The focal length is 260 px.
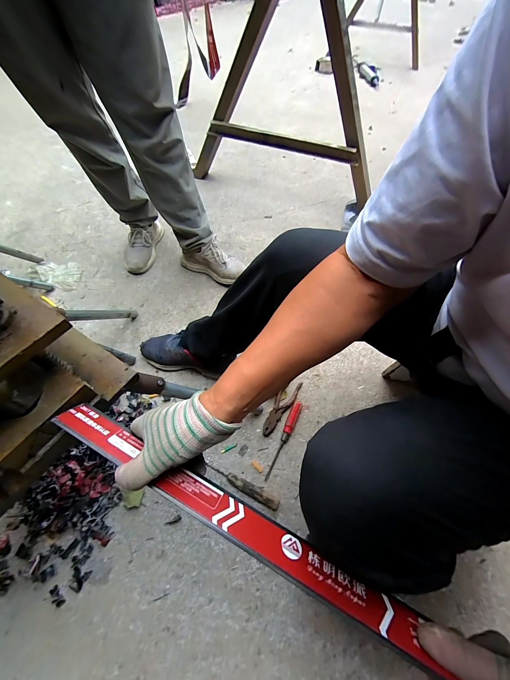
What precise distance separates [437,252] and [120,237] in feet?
3.712

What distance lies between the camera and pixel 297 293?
0.300m

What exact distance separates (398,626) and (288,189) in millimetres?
1442

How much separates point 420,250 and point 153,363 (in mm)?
700

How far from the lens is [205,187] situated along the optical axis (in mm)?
1251

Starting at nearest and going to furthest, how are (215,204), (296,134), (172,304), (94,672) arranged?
(94,672) < (172,304) < (215,204) < (296,134)

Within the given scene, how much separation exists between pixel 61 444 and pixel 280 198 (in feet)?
4.099

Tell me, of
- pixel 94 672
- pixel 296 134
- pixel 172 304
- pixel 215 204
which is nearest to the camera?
pixel 94 672

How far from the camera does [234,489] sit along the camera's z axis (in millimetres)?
597

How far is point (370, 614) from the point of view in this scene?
0.237 metres

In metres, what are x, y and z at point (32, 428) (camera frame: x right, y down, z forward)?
(-0.252, 0.100, 0.294)

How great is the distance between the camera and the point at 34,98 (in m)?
0.561

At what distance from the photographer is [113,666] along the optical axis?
452mm

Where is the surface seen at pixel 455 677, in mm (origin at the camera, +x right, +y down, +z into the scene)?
(166, 279, 215)

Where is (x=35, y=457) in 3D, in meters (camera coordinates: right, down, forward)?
(-0.260, 0.139, 0.308)

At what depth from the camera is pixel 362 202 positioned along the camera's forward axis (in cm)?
116.6

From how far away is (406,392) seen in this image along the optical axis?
733 millimetres

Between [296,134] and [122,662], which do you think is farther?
[296,134]

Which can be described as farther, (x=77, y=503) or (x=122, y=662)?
(x=77, y=503)

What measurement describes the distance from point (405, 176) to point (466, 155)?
0.152ft

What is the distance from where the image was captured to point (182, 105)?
1771 mm

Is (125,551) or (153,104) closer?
(125,551)

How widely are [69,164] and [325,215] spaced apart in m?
1.342
